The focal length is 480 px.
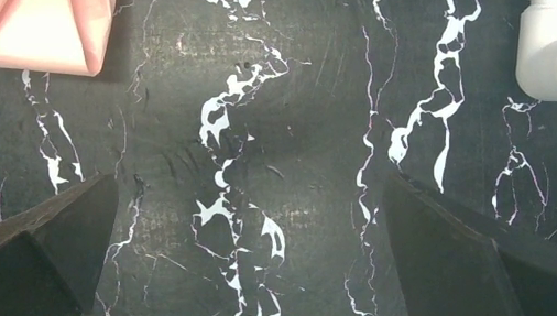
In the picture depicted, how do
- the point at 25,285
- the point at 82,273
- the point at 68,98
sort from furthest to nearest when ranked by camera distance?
the point at 68,98 → the point at 82,273 → the point at 25,285

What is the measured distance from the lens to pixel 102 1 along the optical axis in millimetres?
221

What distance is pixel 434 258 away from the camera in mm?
112

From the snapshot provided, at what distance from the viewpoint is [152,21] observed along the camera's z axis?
0.252 meters

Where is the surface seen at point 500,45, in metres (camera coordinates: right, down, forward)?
(0.128, -0.065, 0.278)

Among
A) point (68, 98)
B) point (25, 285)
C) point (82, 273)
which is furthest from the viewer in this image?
point (68, 98)

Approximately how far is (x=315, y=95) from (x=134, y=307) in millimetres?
159

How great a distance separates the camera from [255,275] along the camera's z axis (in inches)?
11.04

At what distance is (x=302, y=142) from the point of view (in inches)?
10.72

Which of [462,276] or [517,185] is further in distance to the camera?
[517,185]

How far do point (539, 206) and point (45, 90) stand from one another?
0.963ft

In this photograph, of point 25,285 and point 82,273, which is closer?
point 25,285

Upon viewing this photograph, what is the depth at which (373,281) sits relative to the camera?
289 mm

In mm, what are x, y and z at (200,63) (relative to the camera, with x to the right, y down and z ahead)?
(-43, -52, 259)

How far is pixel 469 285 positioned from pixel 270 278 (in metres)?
0.196

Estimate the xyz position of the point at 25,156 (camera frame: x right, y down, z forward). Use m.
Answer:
(-0.139, -0.001, 0.255)

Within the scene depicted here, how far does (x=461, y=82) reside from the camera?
0.278 meters

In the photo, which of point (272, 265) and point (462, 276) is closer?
point (462, 276)

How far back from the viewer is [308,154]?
0.274 meters

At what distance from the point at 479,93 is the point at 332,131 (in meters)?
0.089

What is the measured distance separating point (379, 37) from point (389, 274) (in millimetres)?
138

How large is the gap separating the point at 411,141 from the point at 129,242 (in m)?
0.171

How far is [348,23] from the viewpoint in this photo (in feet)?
0.871
